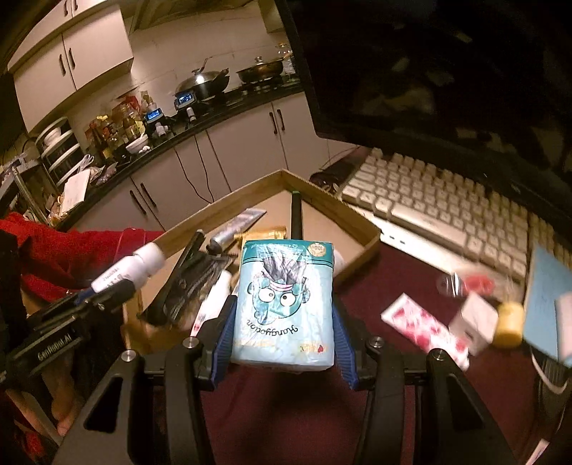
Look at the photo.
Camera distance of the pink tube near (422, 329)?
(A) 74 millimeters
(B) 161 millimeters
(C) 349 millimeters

B

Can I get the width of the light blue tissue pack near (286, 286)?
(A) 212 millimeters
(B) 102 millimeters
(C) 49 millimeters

C

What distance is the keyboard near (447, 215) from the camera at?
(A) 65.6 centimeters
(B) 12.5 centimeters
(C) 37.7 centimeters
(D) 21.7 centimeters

D

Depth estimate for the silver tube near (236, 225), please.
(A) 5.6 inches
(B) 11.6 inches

B

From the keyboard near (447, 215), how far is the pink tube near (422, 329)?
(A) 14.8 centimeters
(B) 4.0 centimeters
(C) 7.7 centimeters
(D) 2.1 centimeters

A

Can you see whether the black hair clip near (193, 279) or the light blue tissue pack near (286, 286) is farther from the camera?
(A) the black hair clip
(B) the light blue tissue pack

A

